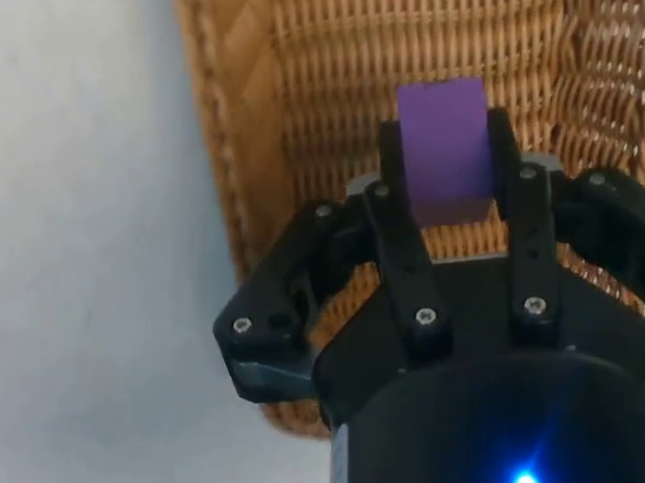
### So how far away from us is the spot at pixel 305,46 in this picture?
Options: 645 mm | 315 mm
315 mm

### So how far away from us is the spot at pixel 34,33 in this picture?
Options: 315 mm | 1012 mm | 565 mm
315 mm

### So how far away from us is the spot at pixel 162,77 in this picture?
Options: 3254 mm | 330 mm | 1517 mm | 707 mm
330 mm

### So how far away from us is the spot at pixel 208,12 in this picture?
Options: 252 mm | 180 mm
252 mm

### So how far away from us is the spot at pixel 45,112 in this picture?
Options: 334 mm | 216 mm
334 mm

